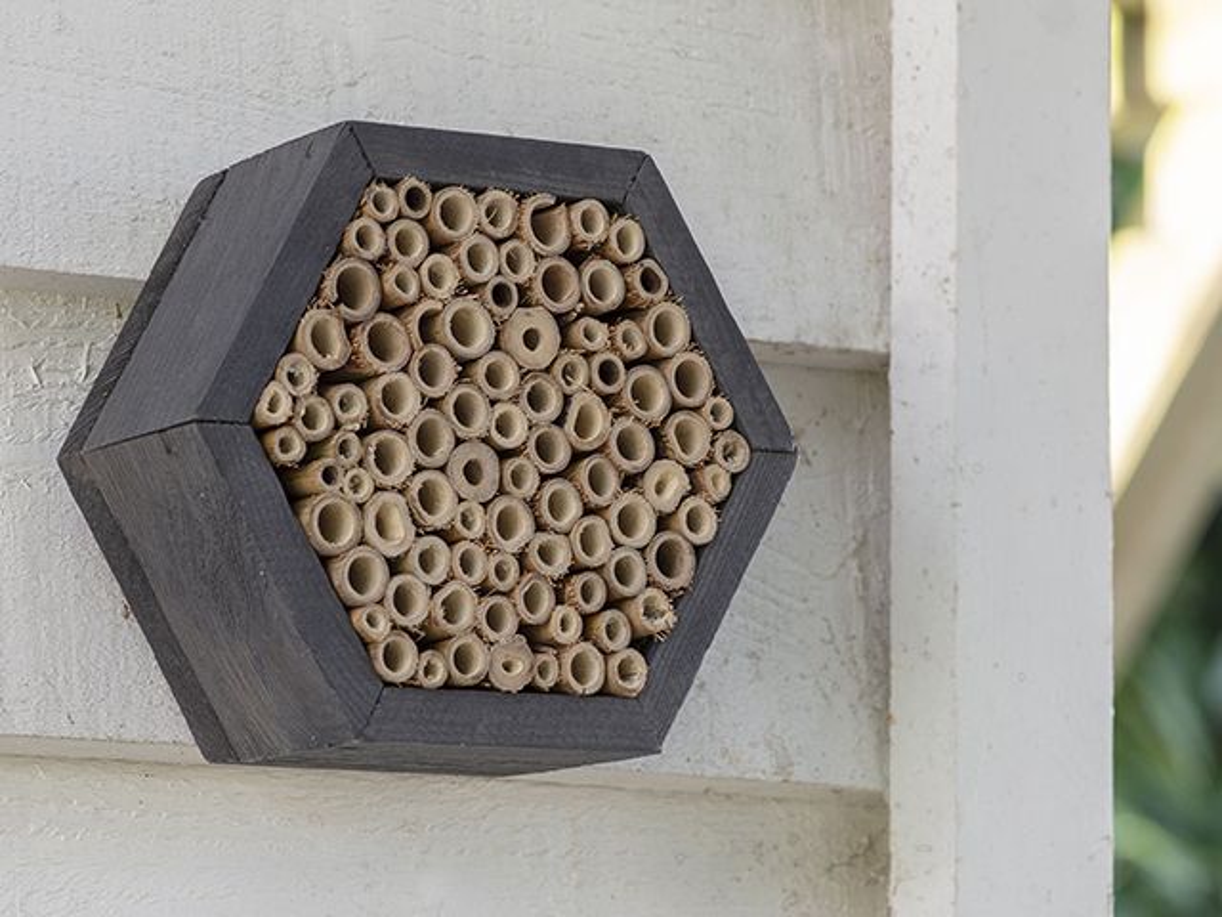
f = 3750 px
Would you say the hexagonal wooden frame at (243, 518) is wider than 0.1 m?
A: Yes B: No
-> A
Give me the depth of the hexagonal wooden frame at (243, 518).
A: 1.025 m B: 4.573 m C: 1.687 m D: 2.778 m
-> A
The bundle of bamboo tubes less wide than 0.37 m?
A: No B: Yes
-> B
